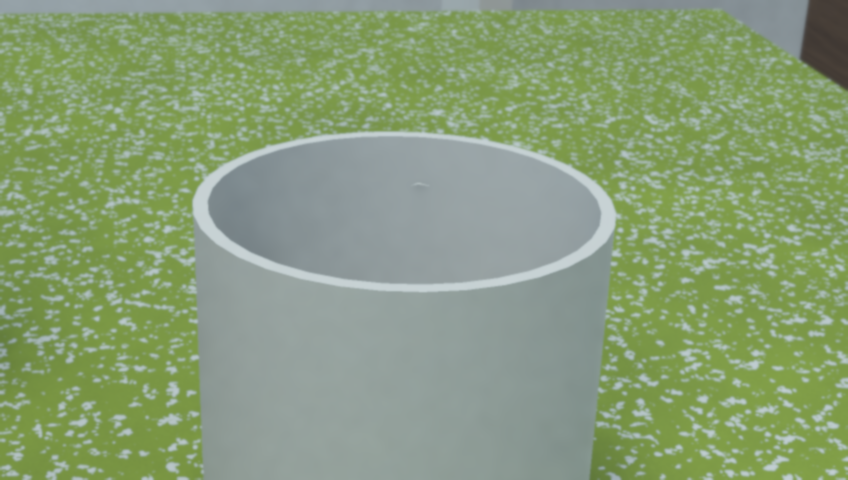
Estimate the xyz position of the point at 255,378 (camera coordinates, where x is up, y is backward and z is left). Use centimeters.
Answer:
(-2.7, -25.7, 3.3)

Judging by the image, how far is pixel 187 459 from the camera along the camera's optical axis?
336 millimetres

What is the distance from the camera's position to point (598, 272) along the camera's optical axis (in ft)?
0.861

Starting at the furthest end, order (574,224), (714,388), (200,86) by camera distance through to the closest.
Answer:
(200,86) > (714,388) > (574,224)

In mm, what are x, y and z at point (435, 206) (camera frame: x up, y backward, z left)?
(8, -323, -3)

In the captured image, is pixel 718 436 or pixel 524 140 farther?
pixel 524 140

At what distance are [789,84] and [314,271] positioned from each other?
1.351ft

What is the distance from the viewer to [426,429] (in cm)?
25.0

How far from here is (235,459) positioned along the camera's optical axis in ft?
0.886

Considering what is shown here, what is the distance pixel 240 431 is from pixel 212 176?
2.27 inches

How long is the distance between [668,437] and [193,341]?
0.468 feet

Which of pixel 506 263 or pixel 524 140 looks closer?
pixel 506 263

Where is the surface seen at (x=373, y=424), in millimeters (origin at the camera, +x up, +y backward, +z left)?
(-35, -250, 10)

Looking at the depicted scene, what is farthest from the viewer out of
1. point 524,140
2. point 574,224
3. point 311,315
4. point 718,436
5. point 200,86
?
point 200,86

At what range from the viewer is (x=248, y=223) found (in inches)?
11.93

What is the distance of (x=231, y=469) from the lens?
0.272 metres

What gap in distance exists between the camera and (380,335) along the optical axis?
242 millimetres

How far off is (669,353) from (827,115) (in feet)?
0.881

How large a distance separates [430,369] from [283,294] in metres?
0.031

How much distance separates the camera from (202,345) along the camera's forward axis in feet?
0.901

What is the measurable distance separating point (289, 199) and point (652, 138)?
0.992 ft

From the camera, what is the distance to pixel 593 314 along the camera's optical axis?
0.266 meters

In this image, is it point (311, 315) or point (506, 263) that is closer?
point (311, 315)
